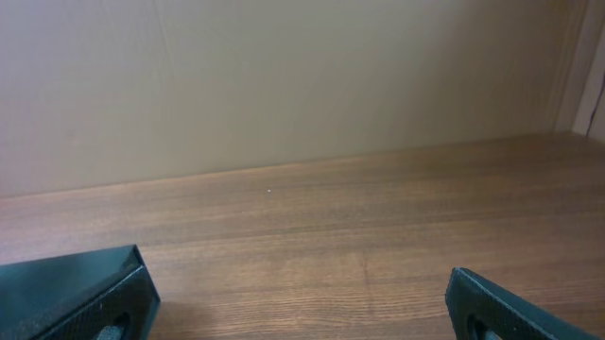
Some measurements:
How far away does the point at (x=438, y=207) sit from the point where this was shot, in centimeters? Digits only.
43.7
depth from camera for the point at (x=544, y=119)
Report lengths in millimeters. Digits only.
606
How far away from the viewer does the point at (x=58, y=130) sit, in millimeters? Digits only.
604
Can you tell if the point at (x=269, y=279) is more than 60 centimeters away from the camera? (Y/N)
N
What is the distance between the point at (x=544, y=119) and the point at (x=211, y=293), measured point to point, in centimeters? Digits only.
68.6
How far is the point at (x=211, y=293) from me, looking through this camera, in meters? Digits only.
0.345
